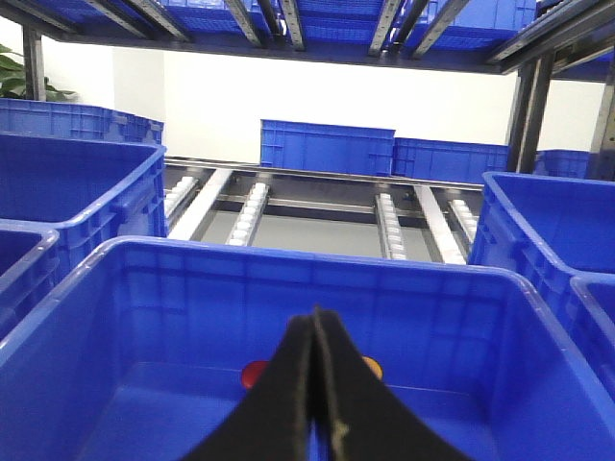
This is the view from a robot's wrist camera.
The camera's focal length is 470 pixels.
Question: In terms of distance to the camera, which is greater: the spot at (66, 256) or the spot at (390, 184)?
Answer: the spot at (390, 184)

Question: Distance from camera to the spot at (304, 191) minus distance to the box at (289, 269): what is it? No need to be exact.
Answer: ~68 centimetres

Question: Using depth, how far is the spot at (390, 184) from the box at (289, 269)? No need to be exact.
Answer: ~72 centimetres

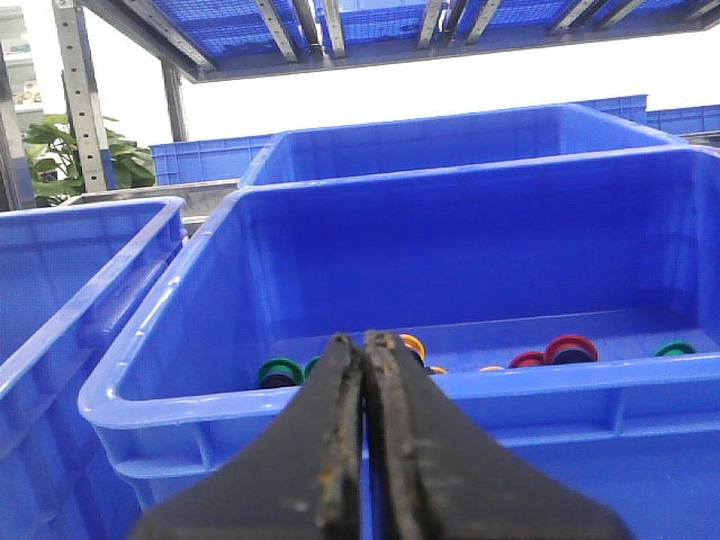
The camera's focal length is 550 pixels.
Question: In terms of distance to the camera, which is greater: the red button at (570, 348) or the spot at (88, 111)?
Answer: the spot at (88, 111)

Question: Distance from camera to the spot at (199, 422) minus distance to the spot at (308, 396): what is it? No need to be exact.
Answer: ~12 centimetres

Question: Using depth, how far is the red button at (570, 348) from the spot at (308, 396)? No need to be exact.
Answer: ~36 centimetres

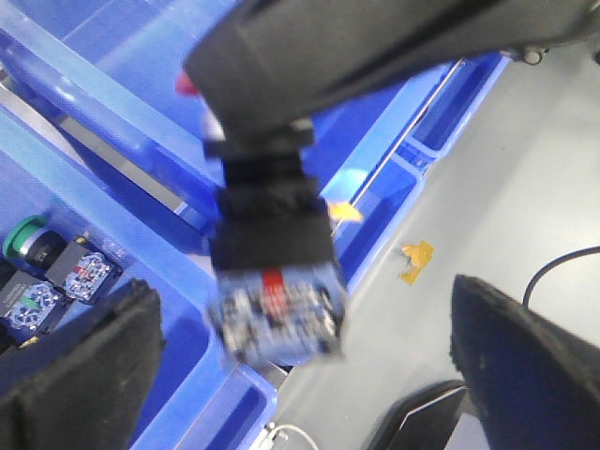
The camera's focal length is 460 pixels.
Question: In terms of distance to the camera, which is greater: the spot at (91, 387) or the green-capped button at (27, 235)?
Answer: the green-capped button at (27, 235)

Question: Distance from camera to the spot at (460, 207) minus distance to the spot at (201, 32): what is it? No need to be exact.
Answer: ~83 centimetres

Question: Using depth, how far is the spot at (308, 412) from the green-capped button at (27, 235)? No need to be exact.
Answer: ~89 centimetres

